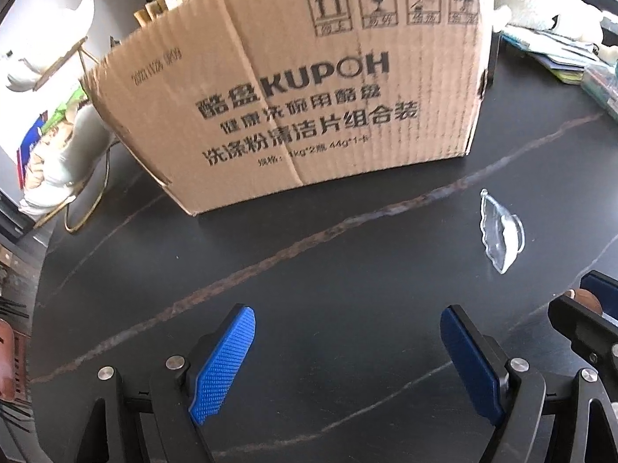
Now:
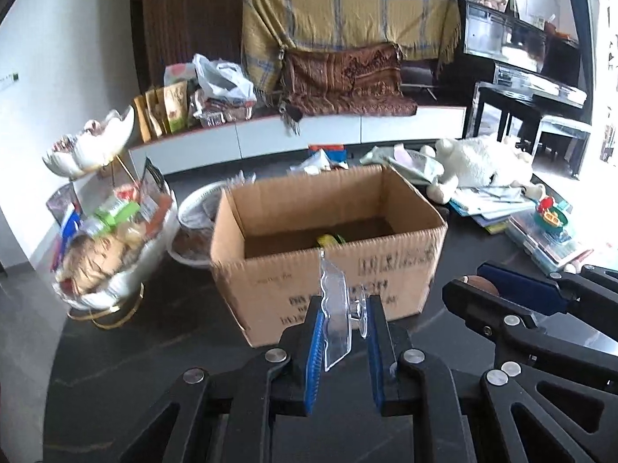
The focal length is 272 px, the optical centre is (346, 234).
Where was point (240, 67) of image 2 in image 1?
out of view
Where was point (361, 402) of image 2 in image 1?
[343, 314]
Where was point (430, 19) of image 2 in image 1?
out of view
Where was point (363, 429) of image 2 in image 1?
[340, 371]
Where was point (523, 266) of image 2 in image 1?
[610, 131]
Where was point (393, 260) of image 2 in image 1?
[389, 1]
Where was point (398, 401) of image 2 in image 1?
on the gripper
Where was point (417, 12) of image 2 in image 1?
out of view
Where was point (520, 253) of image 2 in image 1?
[603, 115]
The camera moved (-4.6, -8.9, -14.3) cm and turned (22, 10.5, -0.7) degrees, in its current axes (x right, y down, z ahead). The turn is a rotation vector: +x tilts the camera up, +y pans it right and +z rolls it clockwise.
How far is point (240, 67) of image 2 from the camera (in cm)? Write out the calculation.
Match in image 1: out of view, so can't triangulate
Depth ~ 119.4 cm
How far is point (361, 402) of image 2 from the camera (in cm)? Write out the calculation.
Match in image 1: (343, 314)
Lens distortion: too large to triangulate
Depth ~ 26.7 cm
